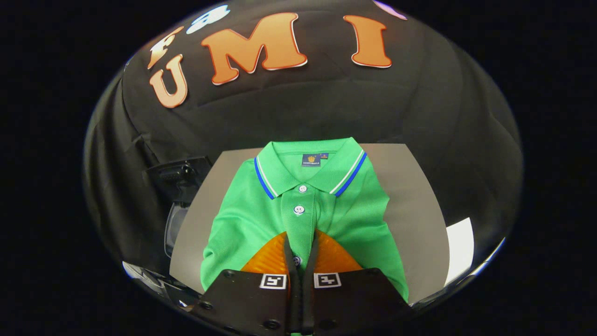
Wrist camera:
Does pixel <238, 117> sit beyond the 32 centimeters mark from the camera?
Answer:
Yes
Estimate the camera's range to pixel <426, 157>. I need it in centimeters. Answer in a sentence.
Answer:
Pixel <426, 157> is at a depth of 68 centimeters.
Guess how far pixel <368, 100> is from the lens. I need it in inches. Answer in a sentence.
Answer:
Looking through the camera, pixel <368, 100> is about 20 inches away.
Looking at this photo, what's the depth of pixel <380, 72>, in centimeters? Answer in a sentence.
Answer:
Pixel <380, 72> is at a depth of 39 centimeters.
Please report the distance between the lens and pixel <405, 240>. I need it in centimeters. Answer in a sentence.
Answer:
Measured from the camera, pixel <405, 240> is 14 centimeters away.
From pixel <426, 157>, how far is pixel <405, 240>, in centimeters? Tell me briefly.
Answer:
Straight-line distance, pixel <426, 157> to pixel <405, 240>: 84 centimeters.
